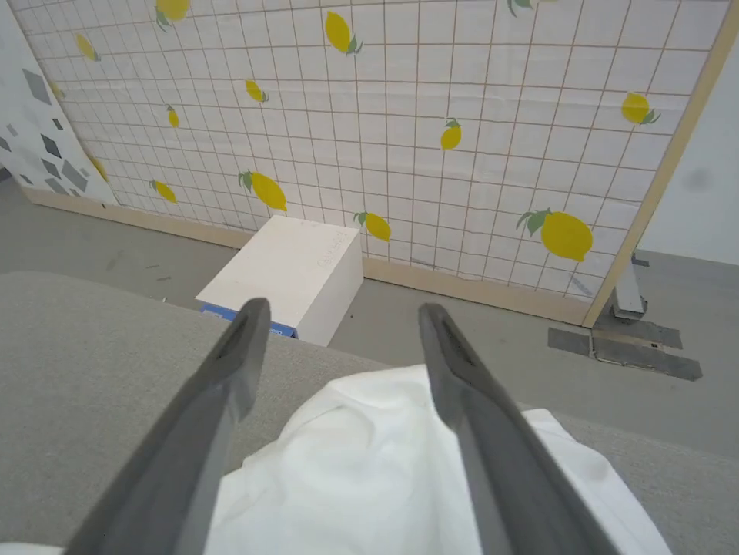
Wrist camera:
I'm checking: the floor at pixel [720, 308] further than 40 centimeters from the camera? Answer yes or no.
Yes
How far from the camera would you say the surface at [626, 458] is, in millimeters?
257
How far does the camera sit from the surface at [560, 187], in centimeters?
61.6
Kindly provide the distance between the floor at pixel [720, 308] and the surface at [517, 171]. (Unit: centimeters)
53.8
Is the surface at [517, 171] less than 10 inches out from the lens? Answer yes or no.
No
